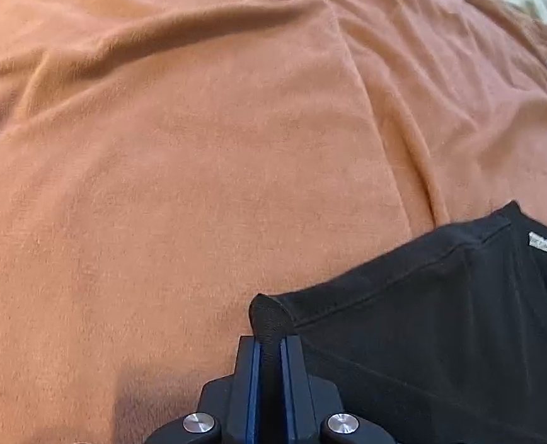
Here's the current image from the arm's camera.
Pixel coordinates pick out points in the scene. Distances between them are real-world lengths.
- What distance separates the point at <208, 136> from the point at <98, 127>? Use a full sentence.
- The distance of the point at <208, 136> from the point at <98, 127> is about 4.9 cm.
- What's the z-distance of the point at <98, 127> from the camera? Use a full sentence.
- From the viewpoint of this photo, the point at <98, 127> is 15.1 cm away.
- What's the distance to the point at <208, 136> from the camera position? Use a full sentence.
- The point at <208, 136> is at a depth of 16.6 cm.
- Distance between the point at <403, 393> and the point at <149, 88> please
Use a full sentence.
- A string stretched from the point at <403, 393> to the point at <149, 88> would measure 16.8 cm.
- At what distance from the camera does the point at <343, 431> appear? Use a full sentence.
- From where the picture was taken, the point at <343, 431> is about 6.9 cm away.
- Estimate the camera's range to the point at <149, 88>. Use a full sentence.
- The point at <149, 88> has a depth from the camera of 17.1 cm.
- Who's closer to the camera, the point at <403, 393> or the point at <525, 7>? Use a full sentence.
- When the point at <403, 393> and the point at <525, 7> are compared by distance to the camera, the closer is the point at <403, 393>.
